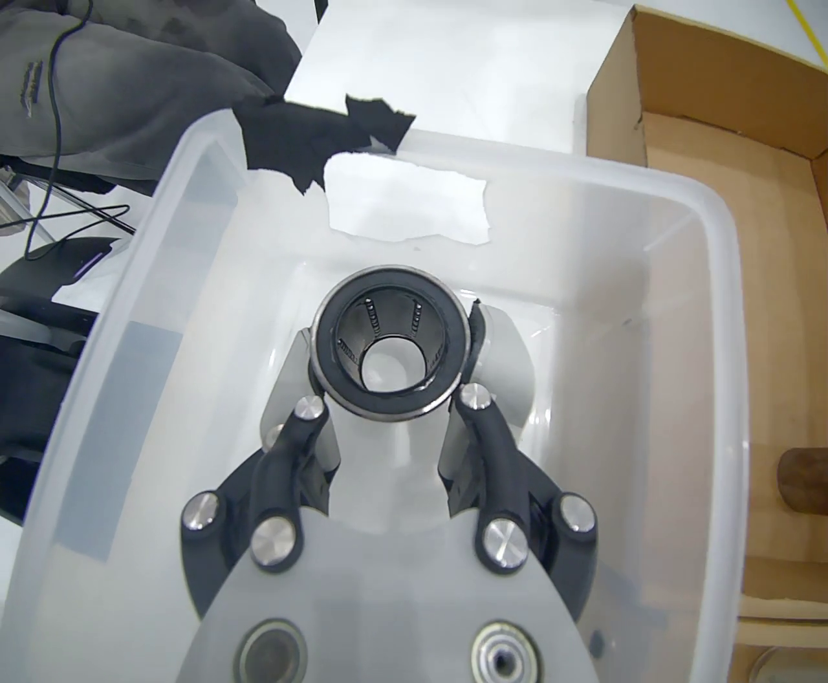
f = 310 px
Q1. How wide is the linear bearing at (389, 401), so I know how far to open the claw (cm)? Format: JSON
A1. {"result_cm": 5.4}

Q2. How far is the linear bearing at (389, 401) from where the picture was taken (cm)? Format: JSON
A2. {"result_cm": 9.9}

